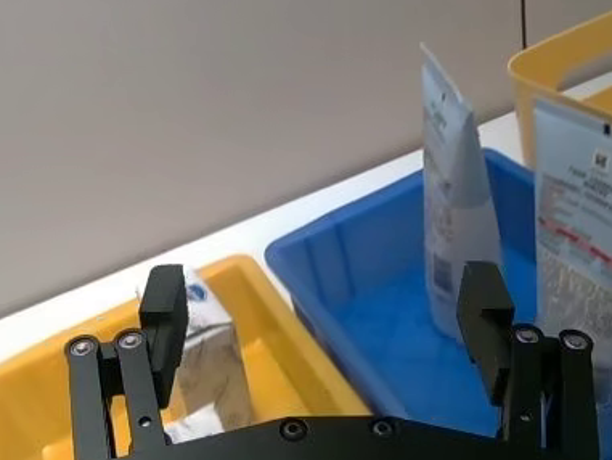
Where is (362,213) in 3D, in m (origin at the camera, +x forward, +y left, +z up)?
(0.426, -0.038, 0.012)

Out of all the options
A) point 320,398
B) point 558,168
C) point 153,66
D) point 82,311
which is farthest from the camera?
point 82,311

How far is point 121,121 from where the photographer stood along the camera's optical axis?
0.448 metres

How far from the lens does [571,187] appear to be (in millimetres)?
261

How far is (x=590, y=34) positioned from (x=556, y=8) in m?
0.117

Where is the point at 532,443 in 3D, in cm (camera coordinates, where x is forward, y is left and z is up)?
(12.8, -4.5, -4.3)

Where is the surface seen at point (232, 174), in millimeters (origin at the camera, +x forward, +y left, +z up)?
(519, 61, 46)

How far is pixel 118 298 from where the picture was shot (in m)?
0.506

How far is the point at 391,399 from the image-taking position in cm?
29.7

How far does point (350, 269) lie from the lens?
17.48 inches

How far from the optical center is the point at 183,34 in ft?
1.418

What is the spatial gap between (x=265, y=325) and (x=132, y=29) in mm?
213

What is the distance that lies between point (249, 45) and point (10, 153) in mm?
183

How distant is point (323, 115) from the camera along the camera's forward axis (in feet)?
1.715

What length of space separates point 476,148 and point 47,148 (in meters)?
0.292

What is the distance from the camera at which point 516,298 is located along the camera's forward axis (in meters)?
0.424

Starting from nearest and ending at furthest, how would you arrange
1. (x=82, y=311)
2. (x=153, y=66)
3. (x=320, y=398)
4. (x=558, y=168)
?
(x=558, y=168)
(x=320, y=398)
(x=153, y=66)
(x=82, y=311)

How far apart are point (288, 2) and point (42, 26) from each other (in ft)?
0.553

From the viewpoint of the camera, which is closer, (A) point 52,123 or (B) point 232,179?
(A) point 52,123

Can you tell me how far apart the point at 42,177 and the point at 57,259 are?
0.079 m

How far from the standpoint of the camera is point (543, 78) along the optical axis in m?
0.458

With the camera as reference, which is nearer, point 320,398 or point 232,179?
point 320,398
